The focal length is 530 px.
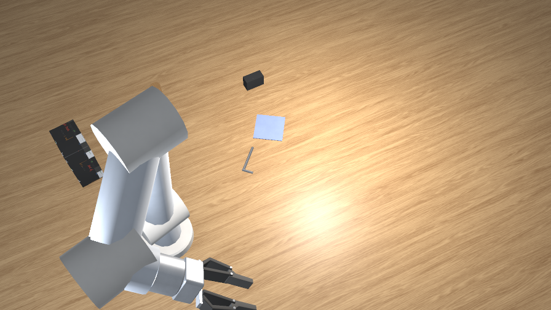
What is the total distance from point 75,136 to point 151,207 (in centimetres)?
41.3

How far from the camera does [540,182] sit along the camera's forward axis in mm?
1489

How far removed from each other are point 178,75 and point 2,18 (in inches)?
26.61

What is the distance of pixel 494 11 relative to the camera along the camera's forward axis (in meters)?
1.847

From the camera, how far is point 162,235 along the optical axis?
125.1 centimetres

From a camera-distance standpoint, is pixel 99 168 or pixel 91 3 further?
pixel 91 3

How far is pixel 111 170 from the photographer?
82.1 cm

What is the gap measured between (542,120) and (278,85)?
0.813m

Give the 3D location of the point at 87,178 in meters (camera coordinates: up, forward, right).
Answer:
(-0.063, 1.450, -0.518)

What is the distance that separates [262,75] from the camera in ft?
5.371

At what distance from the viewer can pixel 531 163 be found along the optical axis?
59.92 inches

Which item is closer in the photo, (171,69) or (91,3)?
(171,69)

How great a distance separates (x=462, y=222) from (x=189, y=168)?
0.767 m

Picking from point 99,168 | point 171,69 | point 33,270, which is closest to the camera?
point 33,270

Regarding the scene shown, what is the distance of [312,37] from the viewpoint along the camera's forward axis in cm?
177.7

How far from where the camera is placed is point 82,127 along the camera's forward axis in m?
1.579

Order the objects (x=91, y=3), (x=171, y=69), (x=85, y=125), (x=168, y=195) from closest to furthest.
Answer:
(x=168, y=195) < (x=85, y=125) < (x=171, y=69) < (x=91, y=3)

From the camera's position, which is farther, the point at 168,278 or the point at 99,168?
the point at 99,168

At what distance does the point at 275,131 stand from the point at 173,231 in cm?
44.8

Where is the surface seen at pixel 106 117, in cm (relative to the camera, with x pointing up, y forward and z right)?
(5.8, 81.5, -26.1)

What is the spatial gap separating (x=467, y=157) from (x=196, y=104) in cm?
82.1

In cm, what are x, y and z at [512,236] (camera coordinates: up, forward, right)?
(-21.6, 140.2, 63.0)

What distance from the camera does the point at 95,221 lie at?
0.828m
